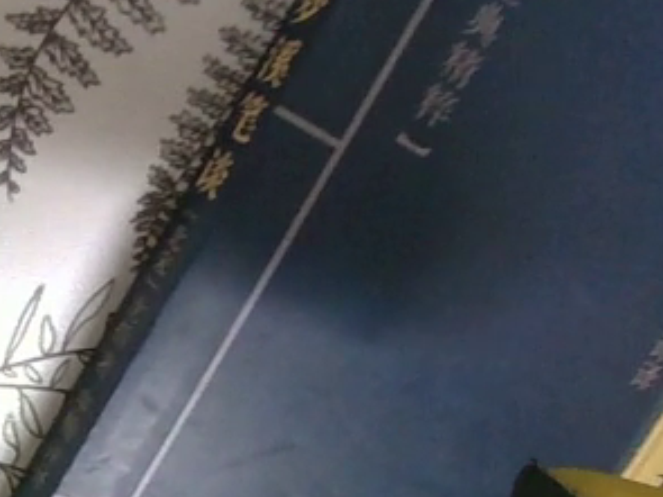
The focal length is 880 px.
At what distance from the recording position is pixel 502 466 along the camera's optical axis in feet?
0.429

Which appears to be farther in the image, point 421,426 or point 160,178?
point 421,426

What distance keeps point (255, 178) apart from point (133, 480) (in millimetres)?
38

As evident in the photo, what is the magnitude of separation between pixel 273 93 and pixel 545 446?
71 millimetres

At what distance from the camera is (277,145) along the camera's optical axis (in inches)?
3.67

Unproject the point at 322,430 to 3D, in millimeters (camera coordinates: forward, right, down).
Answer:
(111, -1, 22)

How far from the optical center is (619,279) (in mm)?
128

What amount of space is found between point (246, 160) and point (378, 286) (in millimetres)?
24

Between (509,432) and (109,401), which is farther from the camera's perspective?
(509,432)

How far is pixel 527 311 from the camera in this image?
0.121m

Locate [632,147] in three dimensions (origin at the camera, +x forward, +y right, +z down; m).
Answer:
(0.119, 0.038, -0.013)

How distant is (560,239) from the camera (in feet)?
0.390

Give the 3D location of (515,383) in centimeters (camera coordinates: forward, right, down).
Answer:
(12.5, 2.4, 1.8)

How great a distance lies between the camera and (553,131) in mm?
112

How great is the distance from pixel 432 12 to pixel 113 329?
0.050m

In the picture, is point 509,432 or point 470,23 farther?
point 509,432

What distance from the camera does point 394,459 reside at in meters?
0.120

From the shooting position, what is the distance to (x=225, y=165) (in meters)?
0.094

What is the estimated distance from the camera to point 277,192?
95 mm
